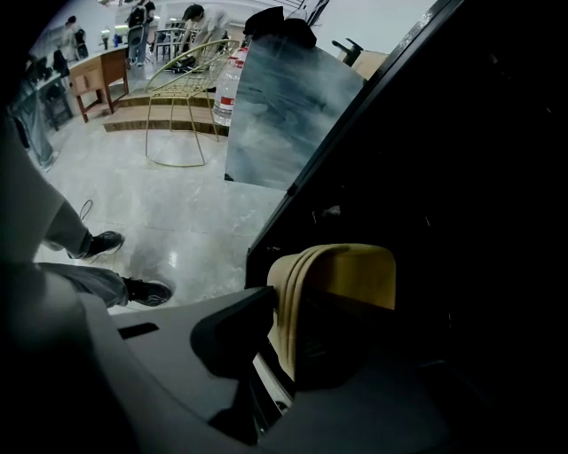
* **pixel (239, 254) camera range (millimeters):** 676
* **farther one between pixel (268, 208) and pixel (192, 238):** pixel (268, 208)
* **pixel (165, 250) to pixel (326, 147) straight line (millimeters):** 767
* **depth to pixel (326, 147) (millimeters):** 152
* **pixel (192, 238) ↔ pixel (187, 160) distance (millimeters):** 573
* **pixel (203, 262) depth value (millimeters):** 583
